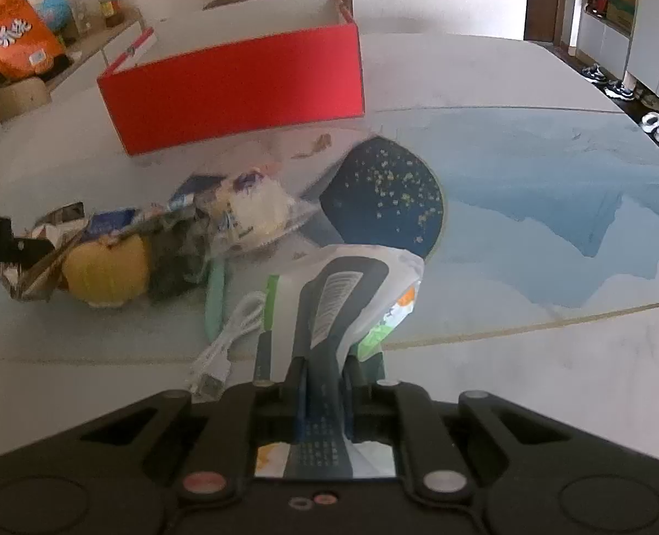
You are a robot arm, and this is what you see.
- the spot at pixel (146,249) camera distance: 267 millimeters
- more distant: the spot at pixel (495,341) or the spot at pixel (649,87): The spot at pixel (649,87)
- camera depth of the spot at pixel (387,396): 94 millimeters
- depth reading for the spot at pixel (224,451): 64 millimeters
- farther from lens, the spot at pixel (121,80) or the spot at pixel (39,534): The spot at pixel (121,80)
